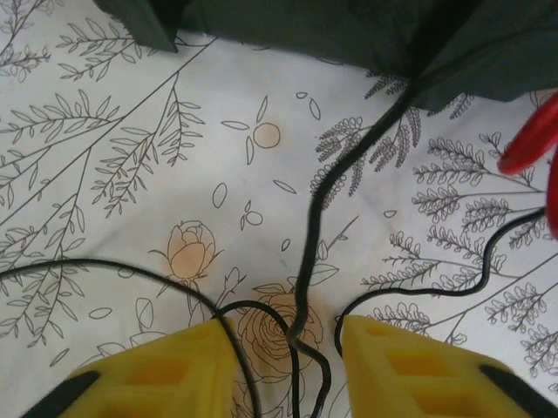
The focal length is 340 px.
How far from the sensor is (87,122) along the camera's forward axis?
11.7cm

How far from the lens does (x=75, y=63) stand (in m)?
0.119

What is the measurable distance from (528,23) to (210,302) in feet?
0.361

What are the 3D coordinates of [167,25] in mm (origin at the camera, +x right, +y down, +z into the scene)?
(-34, -55, 101)

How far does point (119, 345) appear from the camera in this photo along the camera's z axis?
0.358 feet

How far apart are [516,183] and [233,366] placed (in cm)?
10.7

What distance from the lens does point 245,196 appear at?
0.113 metres

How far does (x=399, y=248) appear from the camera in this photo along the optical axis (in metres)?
0.111

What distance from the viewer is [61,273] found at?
0.112 metres

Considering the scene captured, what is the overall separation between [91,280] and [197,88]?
0.243 feet

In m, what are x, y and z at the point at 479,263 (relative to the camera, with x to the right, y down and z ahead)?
(0.065, 0.018, 0.111)

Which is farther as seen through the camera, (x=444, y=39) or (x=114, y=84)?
(x=114, y=84)

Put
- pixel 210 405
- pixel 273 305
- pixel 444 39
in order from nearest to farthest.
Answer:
pixel 210 405
pixel 444 39
pixel 273 305

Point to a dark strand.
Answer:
(309,244)

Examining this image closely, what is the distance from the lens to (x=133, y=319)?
11.0 centimetres

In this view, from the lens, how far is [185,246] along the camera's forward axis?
112 mm

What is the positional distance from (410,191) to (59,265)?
119 millimetres

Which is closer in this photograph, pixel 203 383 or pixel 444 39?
pixel 203 383
